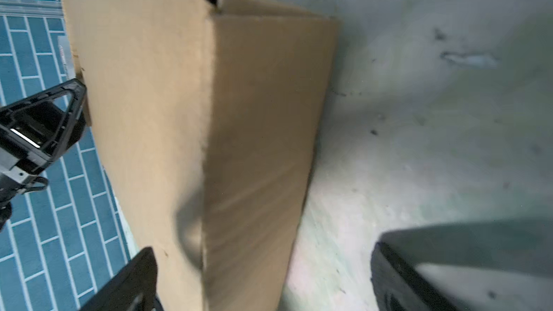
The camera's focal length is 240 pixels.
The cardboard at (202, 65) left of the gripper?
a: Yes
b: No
a: Yes
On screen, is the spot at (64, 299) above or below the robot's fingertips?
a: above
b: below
b: below
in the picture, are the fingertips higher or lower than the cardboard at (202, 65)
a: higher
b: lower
b: lower
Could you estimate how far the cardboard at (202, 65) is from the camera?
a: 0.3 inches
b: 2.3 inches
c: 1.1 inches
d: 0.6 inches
b: 2.3 inches
